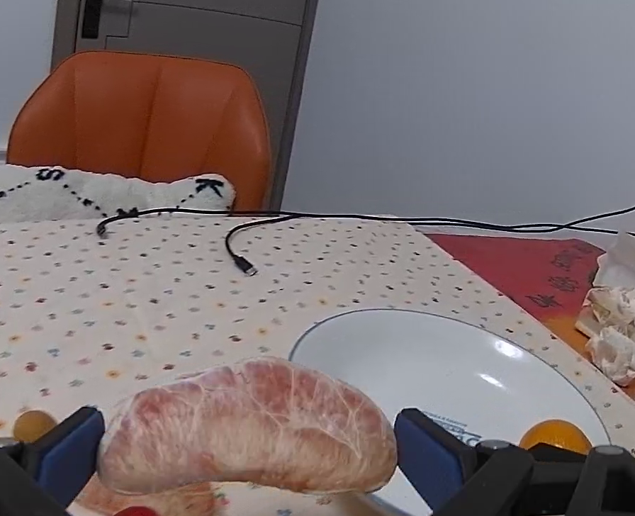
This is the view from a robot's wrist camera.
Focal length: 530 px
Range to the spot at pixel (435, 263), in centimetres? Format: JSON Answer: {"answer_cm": 59.6}
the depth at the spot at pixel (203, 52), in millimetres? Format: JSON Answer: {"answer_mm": 1634}
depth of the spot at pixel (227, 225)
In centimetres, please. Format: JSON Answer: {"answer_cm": 57.2}
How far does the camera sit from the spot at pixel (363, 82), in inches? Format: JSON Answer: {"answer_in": 60.6}
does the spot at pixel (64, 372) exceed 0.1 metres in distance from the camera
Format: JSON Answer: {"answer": true}
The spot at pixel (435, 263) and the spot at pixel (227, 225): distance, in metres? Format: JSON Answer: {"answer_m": 0.238}
